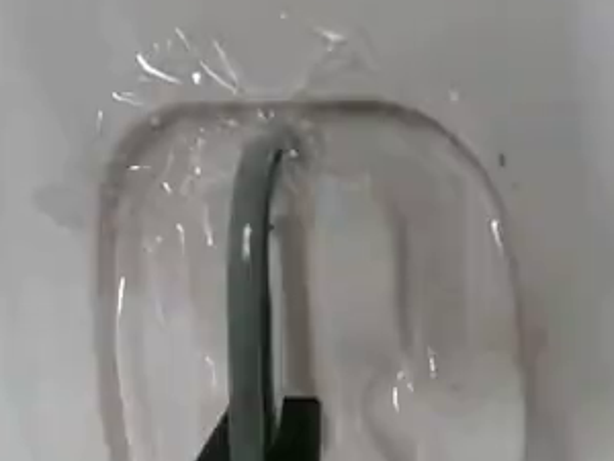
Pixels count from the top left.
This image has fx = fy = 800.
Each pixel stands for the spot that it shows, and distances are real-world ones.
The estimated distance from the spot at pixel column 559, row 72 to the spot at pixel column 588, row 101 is 0.9 centimeters.
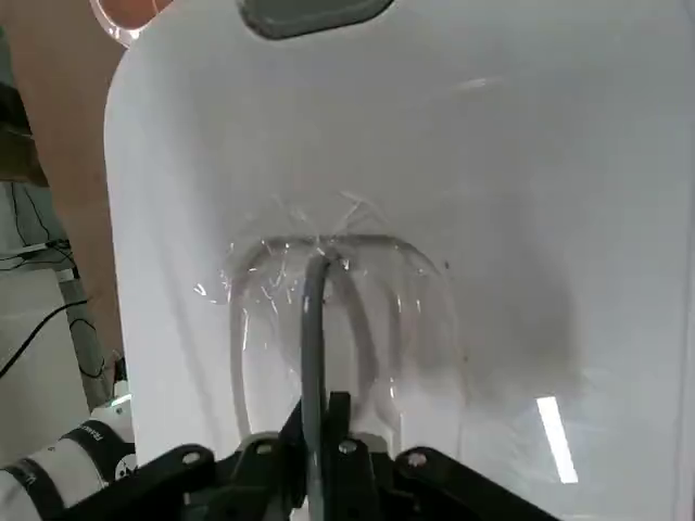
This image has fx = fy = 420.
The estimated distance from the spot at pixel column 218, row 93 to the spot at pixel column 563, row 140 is 13.4 centimeters.
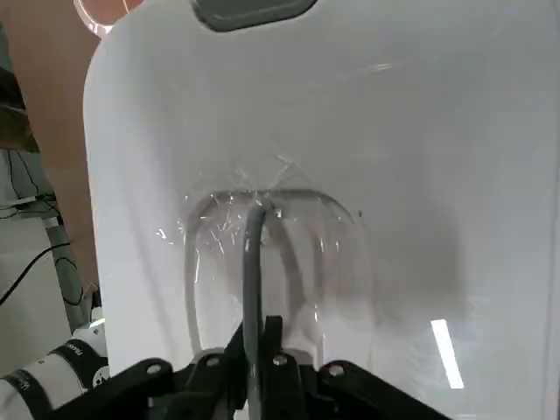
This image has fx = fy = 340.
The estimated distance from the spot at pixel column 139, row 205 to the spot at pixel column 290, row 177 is 8.9 centimeters.
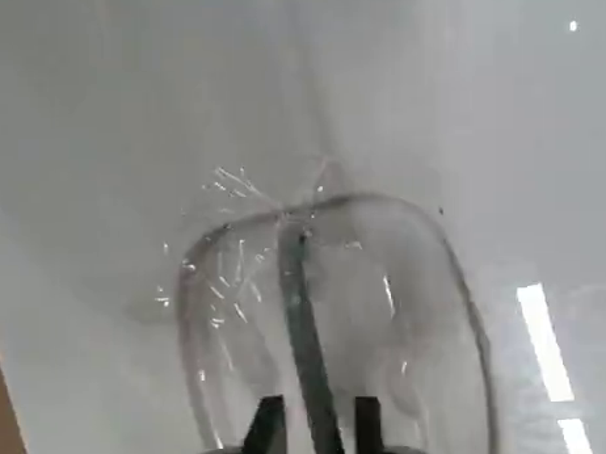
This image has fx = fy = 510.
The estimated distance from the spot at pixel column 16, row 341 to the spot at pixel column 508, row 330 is 18.9 centimeters.
